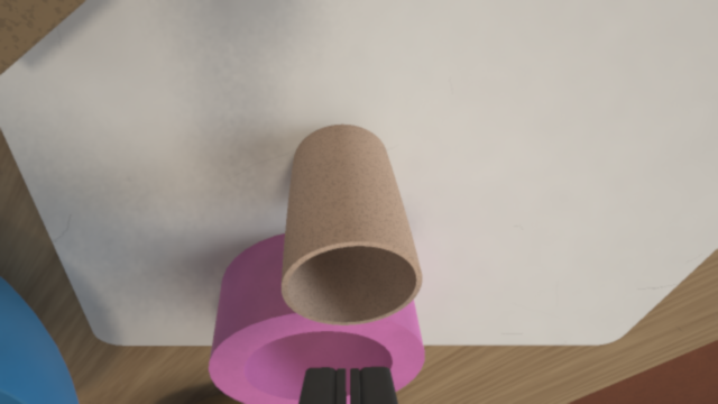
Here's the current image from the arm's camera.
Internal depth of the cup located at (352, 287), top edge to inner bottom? 62 mm
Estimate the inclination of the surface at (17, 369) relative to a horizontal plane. 78°
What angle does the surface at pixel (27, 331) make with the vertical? 32°
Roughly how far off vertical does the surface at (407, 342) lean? 90°
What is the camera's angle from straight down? 45°
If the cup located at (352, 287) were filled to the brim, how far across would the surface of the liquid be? 44 mm
